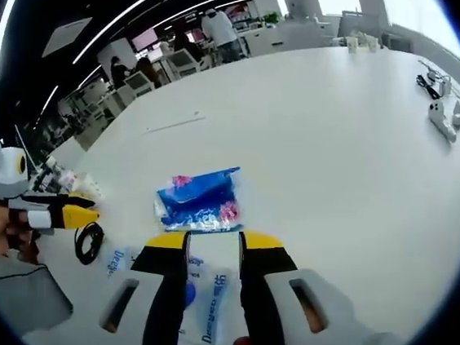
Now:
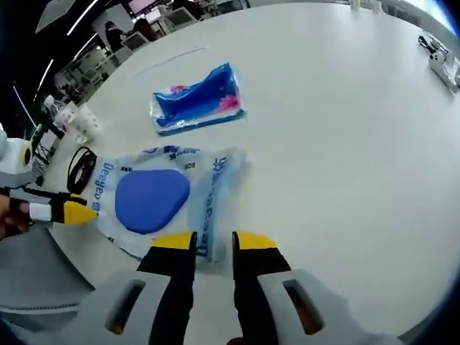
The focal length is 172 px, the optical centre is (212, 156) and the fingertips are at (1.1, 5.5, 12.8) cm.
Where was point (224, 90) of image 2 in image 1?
[225, 195]
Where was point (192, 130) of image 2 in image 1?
[195, 235]
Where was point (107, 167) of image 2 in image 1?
[117, 255]
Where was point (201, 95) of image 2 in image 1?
[203, 199]
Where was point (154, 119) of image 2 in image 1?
[159, 218]
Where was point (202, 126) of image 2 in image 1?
[206, 232]
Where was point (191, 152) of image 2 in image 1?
[195, 264]
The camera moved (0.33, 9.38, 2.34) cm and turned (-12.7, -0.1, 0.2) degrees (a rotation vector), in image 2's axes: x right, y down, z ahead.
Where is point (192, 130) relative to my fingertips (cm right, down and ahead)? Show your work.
In image 1: (195, 235)
Lens distortion: too large to triangulate
Depth ≈ 22.3 cm
Right of the camera = (x − centre x) × depth / focal length = (192 − 212) × 22.3 / 172 = -2.6 cm
Down from the camera = (y − centre y) × depth / focal length = (130 − 156) × 22.3 / 172 = -3.4 cm
Offset = (right, down, depth) − fingertips = (-2.6, -3.4, 22.3) − (1.1, 5.5, 12.8) = (-3.7, -8.9, 9.5) cm
If I closed now, would that point be between the fingertips? no
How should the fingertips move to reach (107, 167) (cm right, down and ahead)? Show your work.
In image 1: (117, 255)
Lens distortion: too large to triangulate
Depth ≈ 22.3 cm
Right of the camera ≈ -15.8 cm
Down from the camera ≈ 1.7 cm
Offset = (right, down, depth) − fingertips = (-15.8, 1.7, 22.3) − (1.1, 5.5, 12.8) = (-16.9, -3.8, 9.5) cm
If I closed now, would that point be between the fingertips? no
